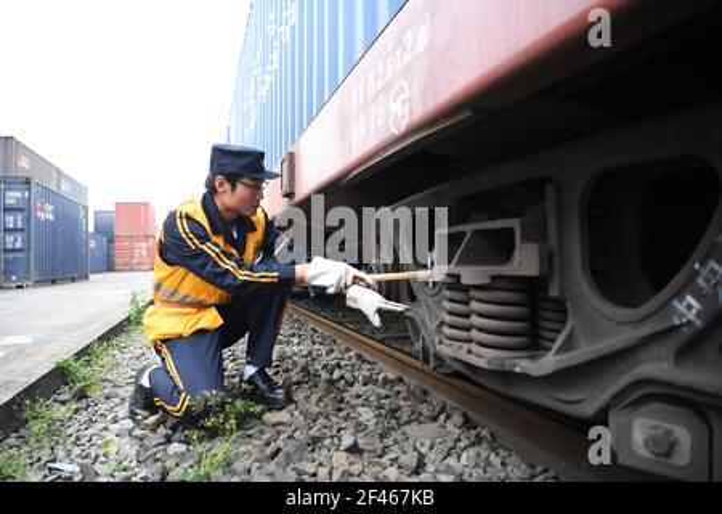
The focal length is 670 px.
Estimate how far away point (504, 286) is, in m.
1.774
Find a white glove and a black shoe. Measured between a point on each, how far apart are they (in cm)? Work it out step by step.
White glove: at (332, 275), depth: about 226.0 cm
Black shoe: at (141, 397), depth: about 239.5 cm
Offset in the image plane: about 81.7 cm
Depth offset = 239.5 - 226.0 = 13.5 cm
Straight-line distance = sqrt(offset in the image plane^2 + depth offset^2) = sqrt(81.7^2 + 13.5^2) = 82.8 cm
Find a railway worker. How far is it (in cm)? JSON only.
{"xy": [227, 289], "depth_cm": 225.1}
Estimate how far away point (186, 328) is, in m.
2.345
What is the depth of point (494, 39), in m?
1.410
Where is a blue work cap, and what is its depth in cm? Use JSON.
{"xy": [239, 163], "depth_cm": 231.0}
